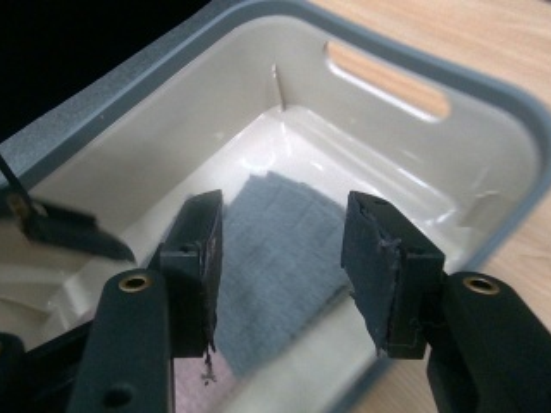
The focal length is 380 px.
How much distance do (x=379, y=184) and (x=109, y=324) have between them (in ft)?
0.70

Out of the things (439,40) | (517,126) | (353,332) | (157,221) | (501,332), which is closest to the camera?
(501,332)

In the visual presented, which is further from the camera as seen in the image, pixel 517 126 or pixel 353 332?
pixel 353 332

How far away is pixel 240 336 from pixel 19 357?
0.16 meters

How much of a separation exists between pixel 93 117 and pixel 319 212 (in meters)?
0.14

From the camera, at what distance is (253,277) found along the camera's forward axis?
0.706 ft

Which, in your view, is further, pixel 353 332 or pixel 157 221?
pixel 157 221

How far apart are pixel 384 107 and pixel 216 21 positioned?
0.12m

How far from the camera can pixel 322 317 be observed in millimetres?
211

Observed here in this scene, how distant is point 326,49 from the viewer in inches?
9.04

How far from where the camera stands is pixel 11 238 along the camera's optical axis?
20.5 centimetres

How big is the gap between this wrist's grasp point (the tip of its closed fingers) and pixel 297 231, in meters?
0.11

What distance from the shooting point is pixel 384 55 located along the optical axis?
19.3 cm

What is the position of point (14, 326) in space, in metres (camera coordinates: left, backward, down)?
(0.158, -0.214, 0.073)

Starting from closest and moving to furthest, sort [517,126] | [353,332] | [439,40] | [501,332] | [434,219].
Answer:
[501,332] → [517,126] → [353,332] → [434,219] → [439,40]

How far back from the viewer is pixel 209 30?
0.23 metres

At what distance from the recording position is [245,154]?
0.28 metres

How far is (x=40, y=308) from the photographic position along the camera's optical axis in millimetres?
237

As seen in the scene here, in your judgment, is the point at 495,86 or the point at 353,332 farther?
the point at 353,332

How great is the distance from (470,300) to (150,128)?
211 mm

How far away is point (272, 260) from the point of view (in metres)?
0.22

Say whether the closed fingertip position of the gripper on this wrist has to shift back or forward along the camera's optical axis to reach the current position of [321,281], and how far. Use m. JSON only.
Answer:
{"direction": "forward", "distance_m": 0.099}

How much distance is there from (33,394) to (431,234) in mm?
215

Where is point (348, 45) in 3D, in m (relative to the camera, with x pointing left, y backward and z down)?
(-0.040, -0.210, -0.089)

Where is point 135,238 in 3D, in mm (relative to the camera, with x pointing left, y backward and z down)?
(100, -260, 23)

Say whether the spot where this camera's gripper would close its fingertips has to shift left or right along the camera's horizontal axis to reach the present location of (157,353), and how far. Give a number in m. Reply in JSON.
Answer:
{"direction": "left", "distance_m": 0.017}

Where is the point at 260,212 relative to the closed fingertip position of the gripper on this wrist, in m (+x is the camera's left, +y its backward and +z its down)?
(0.010, -0.117, -0.003)
